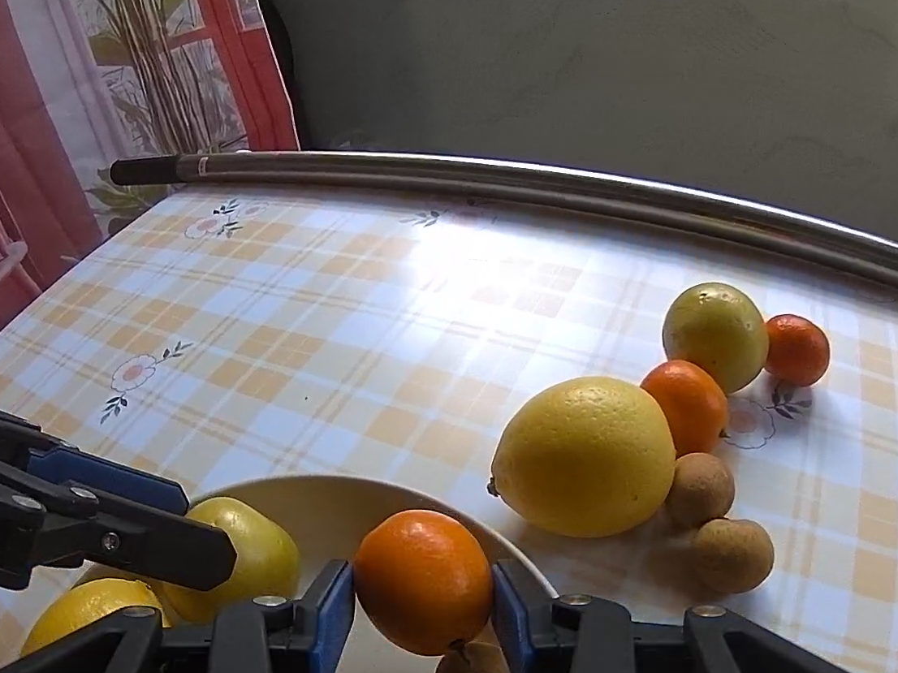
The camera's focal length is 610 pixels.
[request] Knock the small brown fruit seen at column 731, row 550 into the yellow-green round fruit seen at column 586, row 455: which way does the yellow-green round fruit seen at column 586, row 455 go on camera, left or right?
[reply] left
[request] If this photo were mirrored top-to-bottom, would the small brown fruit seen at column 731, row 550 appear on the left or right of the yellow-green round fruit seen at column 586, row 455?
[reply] right
